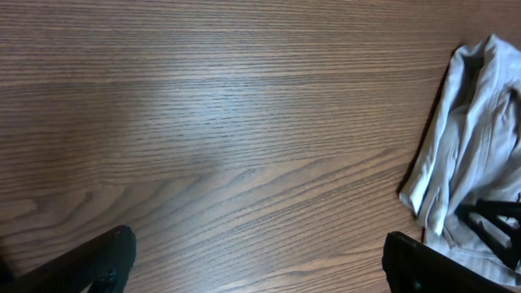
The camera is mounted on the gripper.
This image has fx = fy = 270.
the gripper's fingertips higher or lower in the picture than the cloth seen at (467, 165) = Lower
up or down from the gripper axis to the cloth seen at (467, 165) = Down
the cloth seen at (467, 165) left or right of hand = Right
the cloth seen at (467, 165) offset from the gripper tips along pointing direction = 23.2 cm
